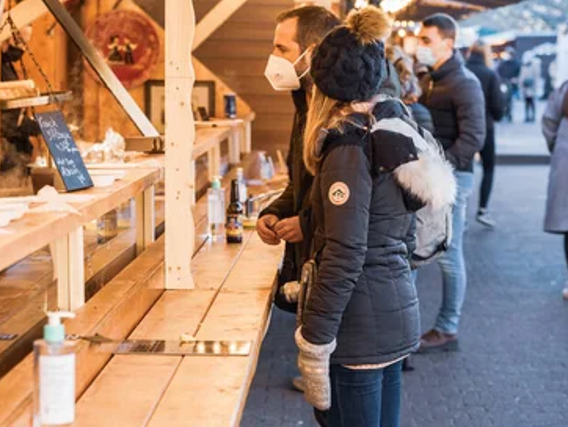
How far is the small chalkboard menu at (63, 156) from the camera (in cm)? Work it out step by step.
Opposite edges: (46, 111), (80, 190)
Actual size ≈ 32.2 cm
Size in the image = √((80 - 46)² + (190 - 111)²) = 86 px
Focal length ≈ 1250 px
Distance from the camera = focal length × actual size / size in the image = 1250 × 32.2 / 86 = 468.0 cm
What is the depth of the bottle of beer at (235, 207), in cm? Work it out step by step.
Opposite edges: (234, 178), (234, 243)
Actual size ≈ 34.9 cm
Size in the image = 243 - 178 = 65 px
Distance from the camera = focal length × actual size / size in the image = 1250 × 34.9 / 65 = 671.2 cm
